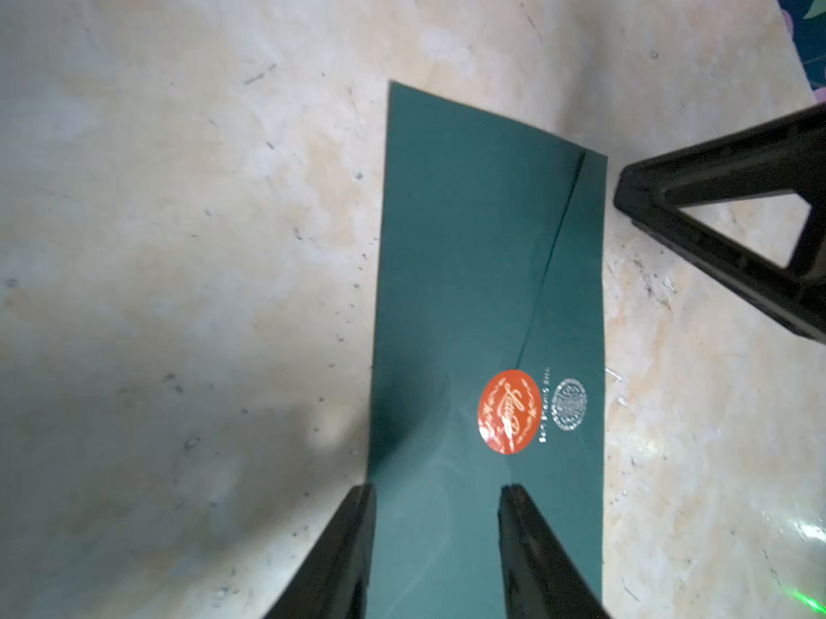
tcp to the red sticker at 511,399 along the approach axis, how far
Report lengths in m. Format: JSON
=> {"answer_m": 0.050}
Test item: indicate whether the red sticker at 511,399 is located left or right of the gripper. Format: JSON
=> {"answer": "right"}
